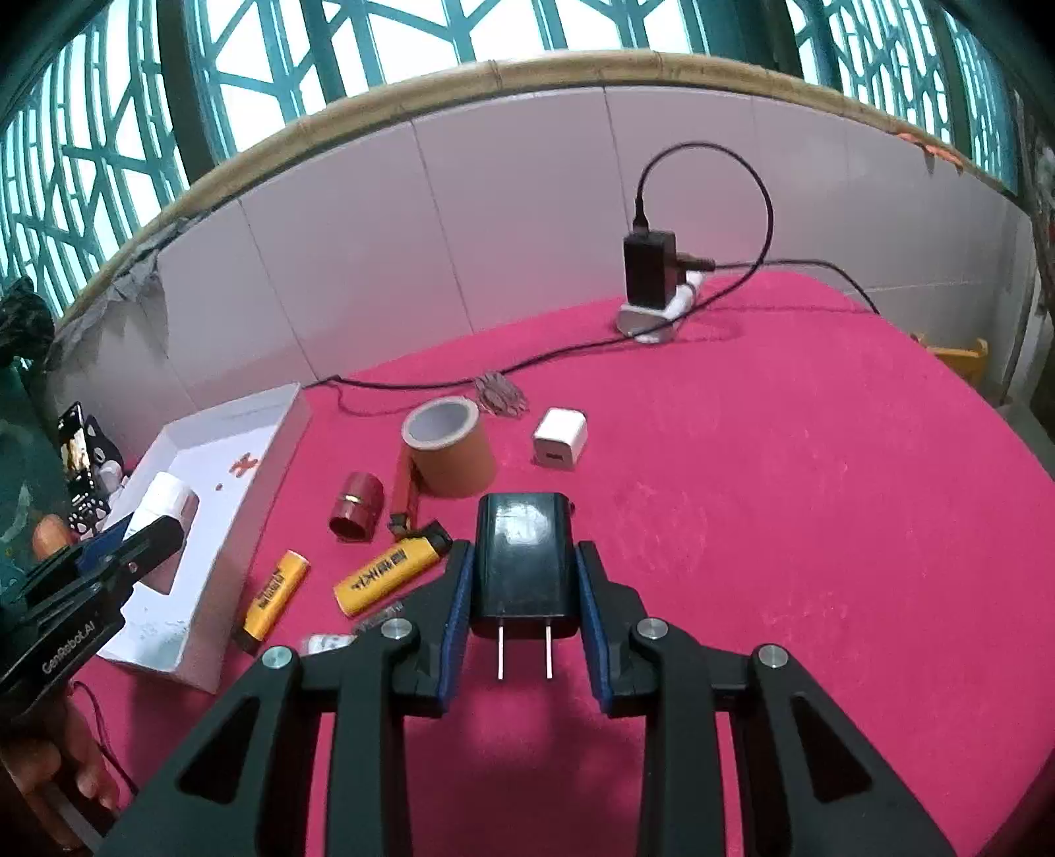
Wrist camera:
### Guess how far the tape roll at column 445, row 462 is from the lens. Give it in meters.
0.243 meters

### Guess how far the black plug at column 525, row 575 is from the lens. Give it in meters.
0.104 meters

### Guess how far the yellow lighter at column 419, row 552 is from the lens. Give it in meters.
0.223 meters

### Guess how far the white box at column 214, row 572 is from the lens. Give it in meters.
0.204 meters

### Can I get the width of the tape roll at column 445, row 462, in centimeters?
4.7 centimeters

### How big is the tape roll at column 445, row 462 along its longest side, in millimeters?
67 millimeters

